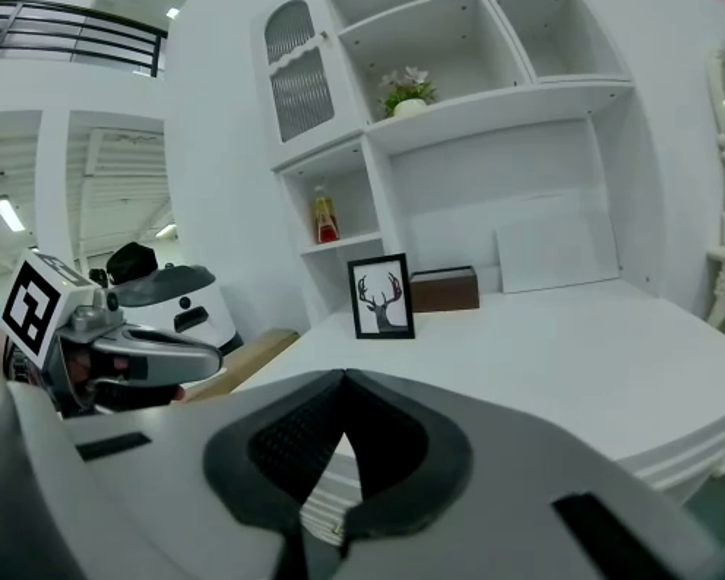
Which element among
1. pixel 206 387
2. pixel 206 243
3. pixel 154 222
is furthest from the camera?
pixel 154 222

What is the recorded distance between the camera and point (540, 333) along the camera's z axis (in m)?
0.400

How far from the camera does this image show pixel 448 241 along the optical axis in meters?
0.697

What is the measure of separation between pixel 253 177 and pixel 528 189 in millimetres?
1133

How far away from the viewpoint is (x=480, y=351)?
0.411 meters

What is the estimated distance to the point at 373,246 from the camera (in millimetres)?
790

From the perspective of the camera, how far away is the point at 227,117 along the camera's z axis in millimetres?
865

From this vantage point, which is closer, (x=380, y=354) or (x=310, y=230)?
(x=380, y=354)

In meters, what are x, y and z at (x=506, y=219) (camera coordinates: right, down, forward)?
(0.455, -0.209, 0.607)

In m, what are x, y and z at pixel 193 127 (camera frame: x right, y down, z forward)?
(-1.118, -1.053, 0.990)

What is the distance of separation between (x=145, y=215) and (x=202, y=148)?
295.7 centimetres

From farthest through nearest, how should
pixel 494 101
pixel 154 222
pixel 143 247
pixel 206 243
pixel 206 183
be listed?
pixel 154 222, pixel 206 243, pixel 206 183, pixel 143 247, pixel 494 101

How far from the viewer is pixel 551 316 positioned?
0.441 m

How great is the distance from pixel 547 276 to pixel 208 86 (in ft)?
6.503

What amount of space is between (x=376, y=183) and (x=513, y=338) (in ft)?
1.519

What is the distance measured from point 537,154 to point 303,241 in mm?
781

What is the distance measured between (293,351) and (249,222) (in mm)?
771

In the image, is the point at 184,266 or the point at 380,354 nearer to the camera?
the point at 380,354

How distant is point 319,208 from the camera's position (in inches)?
25.71

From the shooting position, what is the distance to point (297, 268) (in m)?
0.646

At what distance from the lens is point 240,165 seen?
0.922 metres

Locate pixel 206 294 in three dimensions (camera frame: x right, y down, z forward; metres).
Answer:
(-0.726, 0.035, 0.899)
